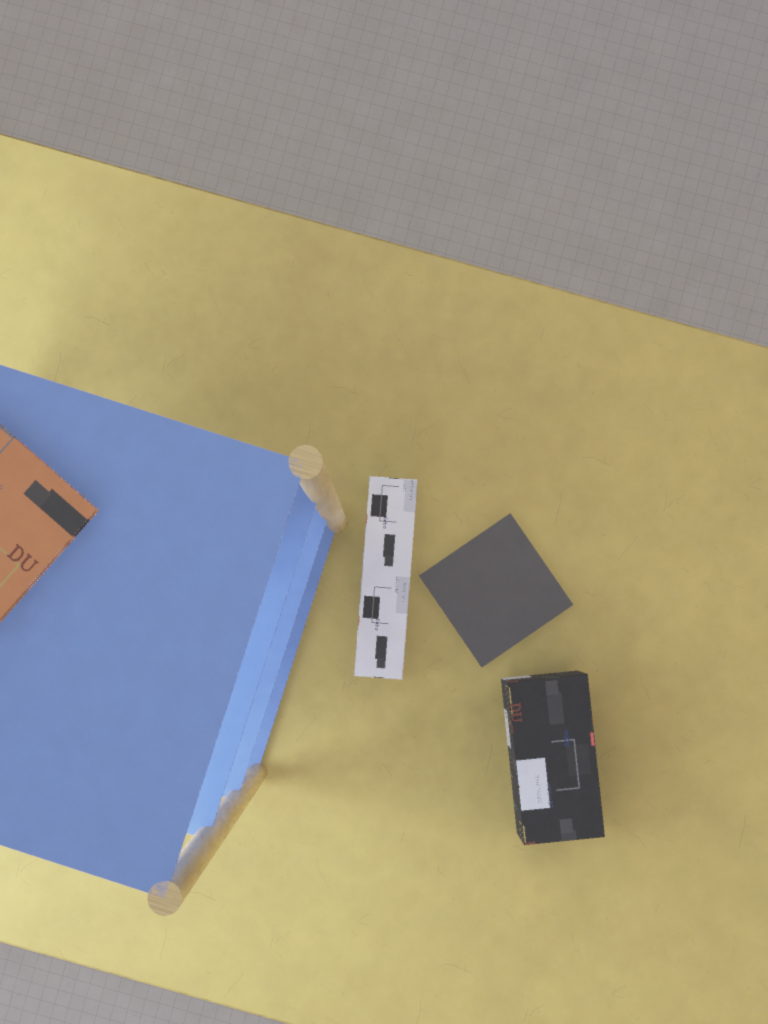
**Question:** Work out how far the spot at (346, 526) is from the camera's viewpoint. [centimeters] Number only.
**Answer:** 162

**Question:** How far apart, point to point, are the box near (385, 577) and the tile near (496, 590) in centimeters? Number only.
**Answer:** 11

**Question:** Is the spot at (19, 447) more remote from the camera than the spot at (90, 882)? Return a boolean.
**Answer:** false

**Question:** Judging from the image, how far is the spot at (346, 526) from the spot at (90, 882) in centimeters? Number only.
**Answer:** 40

